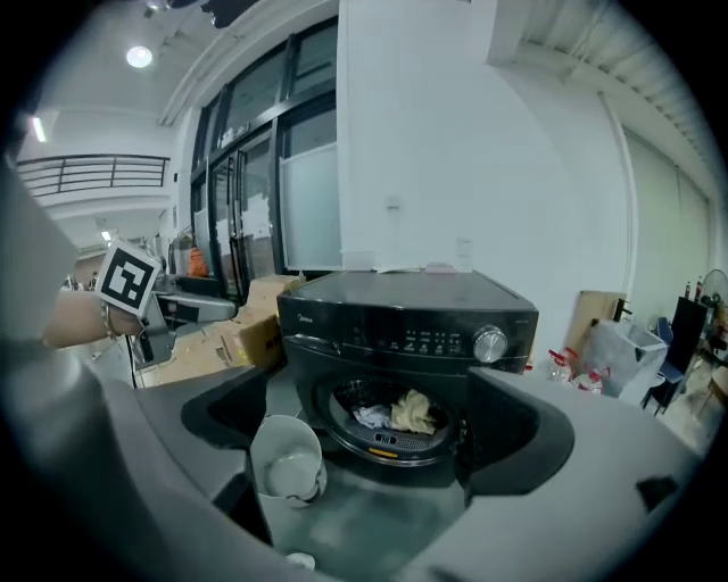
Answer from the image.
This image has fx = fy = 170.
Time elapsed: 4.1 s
How much distance lies between the spot at pixel 276,224 and the spot at pixel 469,347, point to point (centimeters)?
Answer: 196.4cm
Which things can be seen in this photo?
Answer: A black laundry machine with fabric inside, a light bucket, cardboard boxes, a black-and-white square marker, glass doors, a railing and a fan are in view.
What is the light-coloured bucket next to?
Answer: The black laundry machine
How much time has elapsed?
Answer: 4.1 s
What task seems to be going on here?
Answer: A gripper seems to be loading or unloading laundry at a front-opening machine.
Tell me if the clothes at pixel 408,408 is beyond 100cm from the camera.
Answer: No
